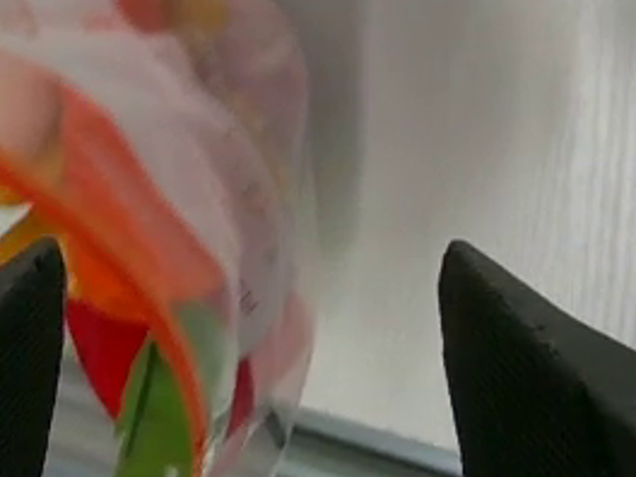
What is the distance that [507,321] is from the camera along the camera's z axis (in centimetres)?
11.5

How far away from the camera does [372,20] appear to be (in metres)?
0.38

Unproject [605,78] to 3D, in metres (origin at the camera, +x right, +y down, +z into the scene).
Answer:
(0.105, -0.061, 0.343)

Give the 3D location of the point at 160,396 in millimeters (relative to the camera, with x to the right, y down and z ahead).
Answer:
(-39, 38, 235)

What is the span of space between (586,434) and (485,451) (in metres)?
0.04

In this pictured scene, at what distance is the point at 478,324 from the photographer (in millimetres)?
126

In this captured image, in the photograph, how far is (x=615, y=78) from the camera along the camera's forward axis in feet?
1.12

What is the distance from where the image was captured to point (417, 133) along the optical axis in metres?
0.38

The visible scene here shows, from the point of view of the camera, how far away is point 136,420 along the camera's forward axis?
0.24 m

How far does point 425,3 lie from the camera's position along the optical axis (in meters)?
0.36

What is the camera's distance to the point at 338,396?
1.436 ft

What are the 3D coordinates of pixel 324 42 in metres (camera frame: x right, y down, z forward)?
(0.003, -0.086, 0.389)

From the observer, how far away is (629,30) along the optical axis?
0.34 metres
